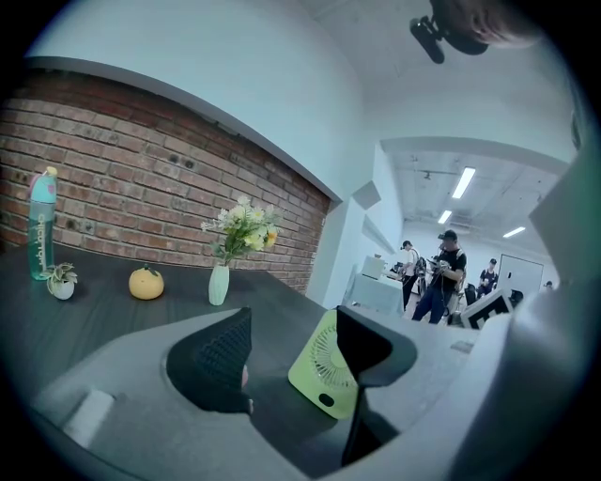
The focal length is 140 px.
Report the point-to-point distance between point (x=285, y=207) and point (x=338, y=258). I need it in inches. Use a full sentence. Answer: Taking depth into account, point (x=285, y=207) and point (x=338, y=258) are 24.7 inches apart.
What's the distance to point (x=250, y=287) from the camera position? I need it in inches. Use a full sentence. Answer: Point (x=250, y=287) appears at a camera distance of 22.6 inches.
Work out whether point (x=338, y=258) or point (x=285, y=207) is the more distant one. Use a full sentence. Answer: As for point (x=338, y=258) and point (x=285, y=207), the farther away is point (x=338, y=258).
